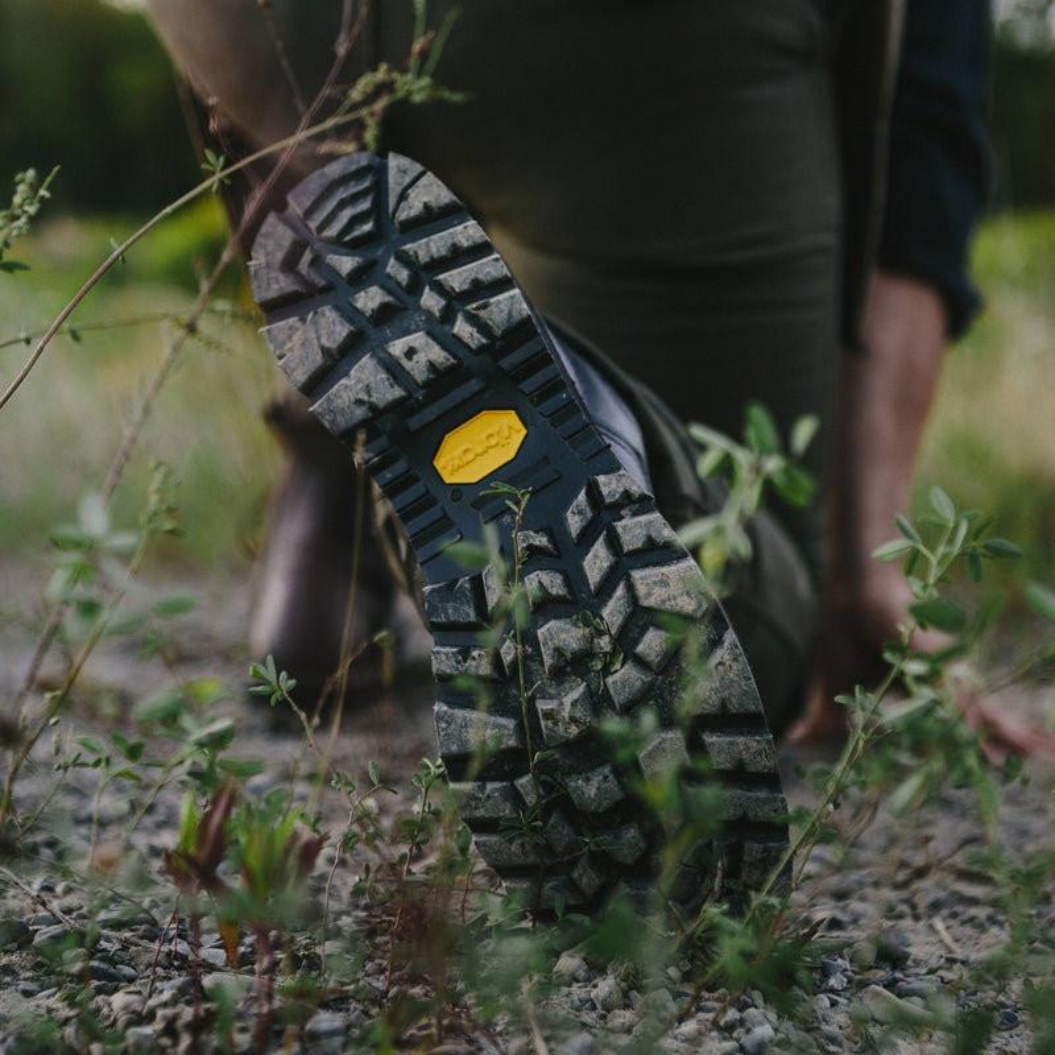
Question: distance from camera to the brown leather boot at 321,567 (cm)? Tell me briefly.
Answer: Somewhere near 94.9 centimeters.

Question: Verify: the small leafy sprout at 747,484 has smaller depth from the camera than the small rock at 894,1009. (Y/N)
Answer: N

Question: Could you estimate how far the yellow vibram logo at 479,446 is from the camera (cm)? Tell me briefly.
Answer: 57.0 centimeters or so.

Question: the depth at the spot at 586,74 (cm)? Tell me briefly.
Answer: Roughly 73.2 centimeters.

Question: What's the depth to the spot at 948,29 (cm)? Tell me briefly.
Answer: It's 94.3 centimeters away.

